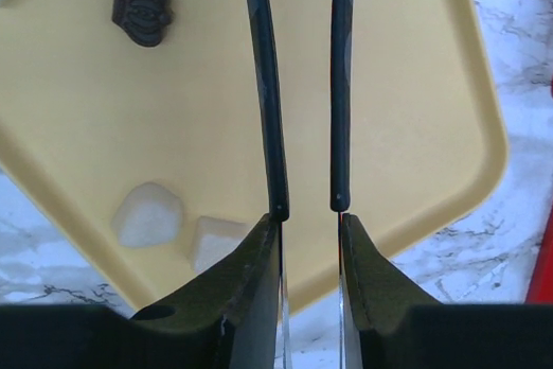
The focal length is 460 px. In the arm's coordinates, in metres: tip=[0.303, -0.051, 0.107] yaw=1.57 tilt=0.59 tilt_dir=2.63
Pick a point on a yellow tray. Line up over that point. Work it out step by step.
Yellow tray: pixel (100, 115)
Going straight down, the gripper lands at: (259, 140)
Gap right in the image ~ -0.070 m
Gap up in the image ~ 0.019 m
Image right, in the arm's axes = (cos(yaw), sin(yaw)) = (cos(1.57), sin(1.57)) = (0.001, 1.000)
Image up, in the arm's axes = (-sin(yaw), cos(yaw)) = (-1.000, 0.001)
Move = gap right * image right + gap up * image up = -0.070 * (0.001, 1.000) + 0.019 * (-1.000, 0.001) = (-0.019, -0.070) m
Goal = tip + move = (0.303, -0.051) + (-0.019, -0.070) = (0.284, -0.121) m
Length of the move = sqrt((-0.019)**2 + (-0.070)**2) = 0.073 m
Lined up before moving (within 0.02 m)? 0.073 >= 0.02, so no
